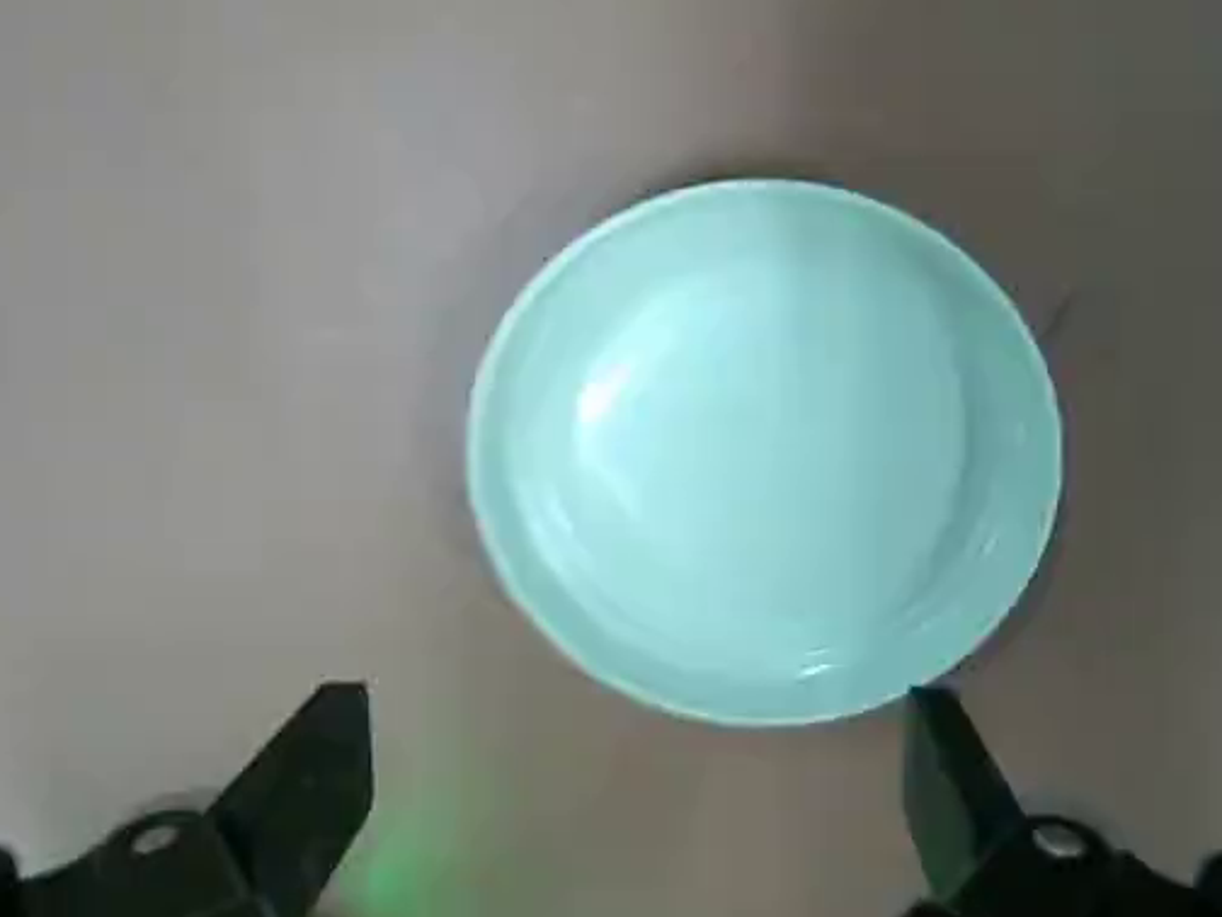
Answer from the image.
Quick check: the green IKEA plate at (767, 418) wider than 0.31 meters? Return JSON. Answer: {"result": false}
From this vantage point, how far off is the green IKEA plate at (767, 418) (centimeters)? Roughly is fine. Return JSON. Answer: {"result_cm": 33}
